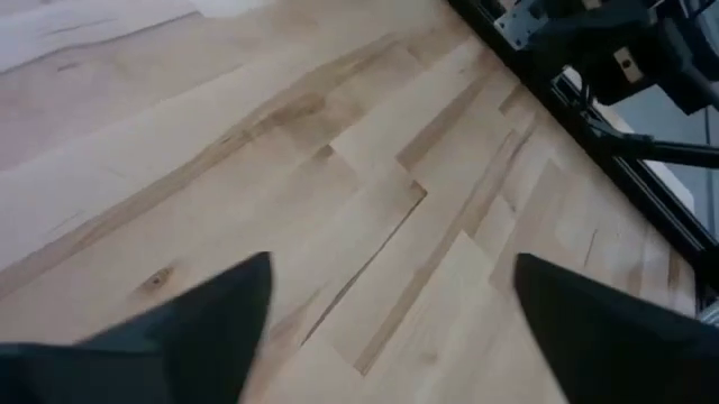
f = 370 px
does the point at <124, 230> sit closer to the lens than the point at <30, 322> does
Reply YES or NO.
NO.
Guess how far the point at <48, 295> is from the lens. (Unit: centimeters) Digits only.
17.8
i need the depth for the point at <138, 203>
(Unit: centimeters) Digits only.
21.4
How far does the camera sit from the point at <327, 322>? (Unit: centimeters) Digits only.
23.9
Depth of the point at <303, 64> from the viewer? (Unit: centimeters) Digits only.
32.3
